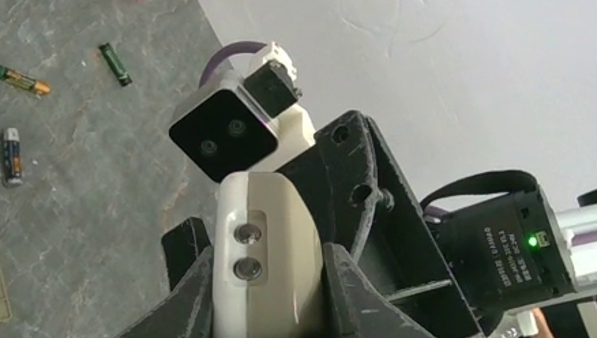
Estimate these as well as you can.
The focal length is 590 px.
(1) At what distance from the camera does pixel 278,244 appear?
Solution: 4.4 in.
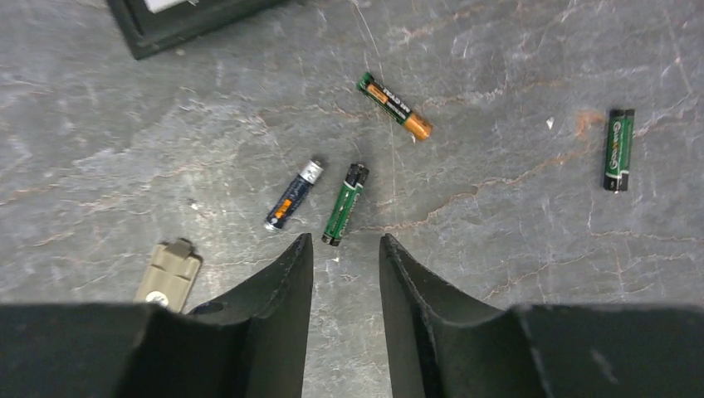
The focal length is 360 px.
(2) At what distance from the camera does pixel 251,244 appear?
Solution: 7.5 in.
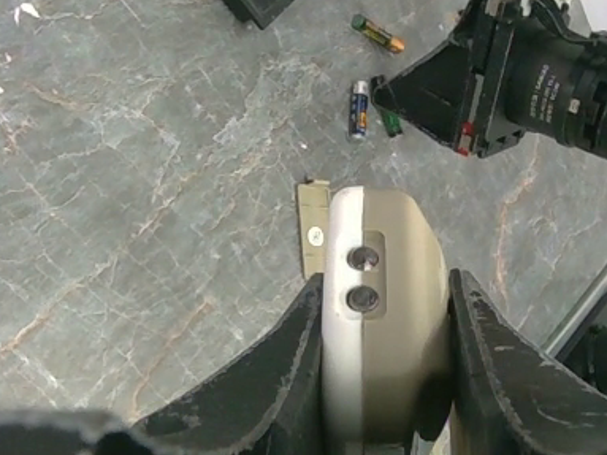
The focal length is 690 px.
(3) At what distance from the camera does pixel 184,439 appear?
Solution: 2.8 in.
